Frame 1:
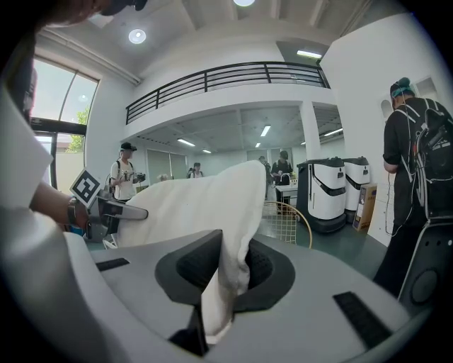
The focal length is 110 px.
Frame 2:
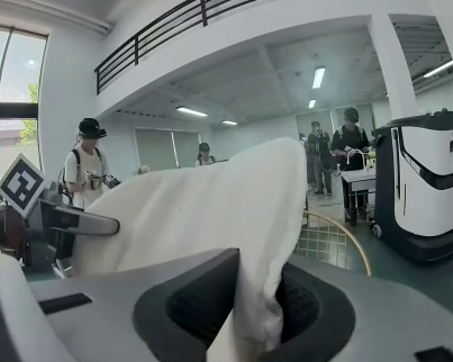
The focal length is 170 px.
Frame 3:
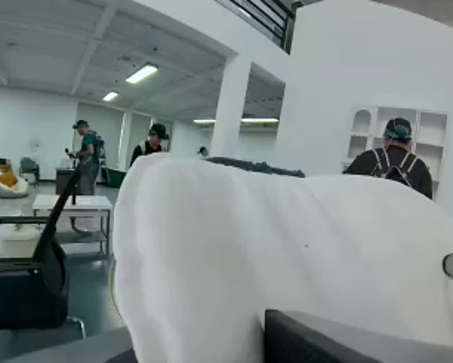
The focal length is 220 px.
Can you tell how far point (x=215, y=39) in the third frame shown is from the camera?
2.24 metres.
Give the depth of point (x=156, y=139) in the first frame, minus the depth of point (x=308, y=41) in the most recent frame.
1.21 metres.
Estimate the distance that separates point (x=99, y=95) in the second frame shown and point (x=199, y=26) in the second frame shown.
2.65 metres.
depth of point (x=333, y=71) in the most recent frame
2.47 metres.
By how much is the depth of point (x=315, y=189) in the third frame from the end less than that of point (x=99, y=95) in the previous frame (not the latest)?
1.80 metres.
